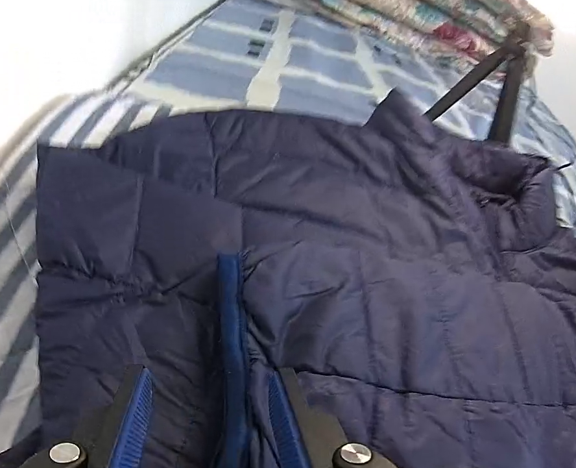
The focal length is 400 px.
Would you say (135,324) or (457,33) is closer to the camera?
(135,324)

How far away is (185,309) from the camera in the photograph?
0.16m

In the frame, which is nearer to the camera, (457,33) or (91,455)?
(91,455)

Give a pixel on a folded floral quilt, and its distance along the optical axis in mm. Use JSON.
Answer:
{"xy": [393, 10], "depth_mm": 786}

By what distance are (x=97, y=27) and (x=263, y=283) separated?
0.991 ft

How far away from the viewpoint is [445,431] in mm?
157

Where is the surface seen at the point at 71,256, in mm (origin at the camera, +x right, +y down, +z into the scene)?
(-94, 9, 157)

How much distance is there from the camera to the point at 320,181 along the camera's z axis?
0.26 metres

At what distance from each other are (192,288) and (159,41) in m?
0.43

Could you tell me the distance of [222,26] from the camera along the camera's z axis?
589mm

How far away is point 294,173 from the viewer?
25.7cm

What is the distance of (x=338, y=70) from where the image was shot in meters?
0.55

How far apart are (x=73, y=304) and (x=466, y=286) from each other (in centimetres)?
22.1

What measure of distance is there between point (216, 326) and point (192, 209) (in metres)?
0.07

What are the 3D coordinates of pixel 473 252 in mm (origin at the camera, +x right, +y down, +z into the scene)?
(137, 10, 271)

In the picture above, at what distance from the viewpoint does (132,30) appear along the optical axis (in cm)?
38.7

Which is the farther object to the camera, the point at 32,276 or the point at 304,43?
the point at 304,43

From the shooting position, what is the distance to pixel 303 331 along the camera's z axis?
167mm
